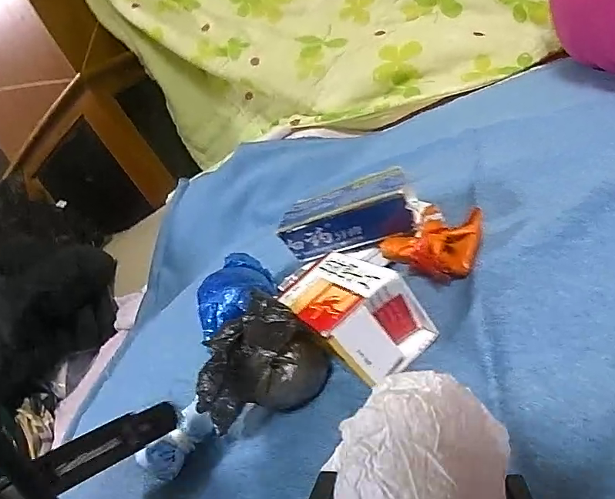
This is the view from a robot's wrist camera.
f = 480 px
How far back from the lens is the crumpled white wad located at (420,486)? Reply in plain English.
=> 8.3 cm or so.
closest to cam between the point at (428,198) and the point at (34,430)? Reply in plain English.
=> That's the point at (428,198).
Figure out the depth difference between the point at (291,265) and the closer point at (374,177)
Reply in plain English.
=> It's 11.8 cm deeper.
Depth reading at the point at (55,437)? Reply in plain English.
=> I'd say 56.7 cm.
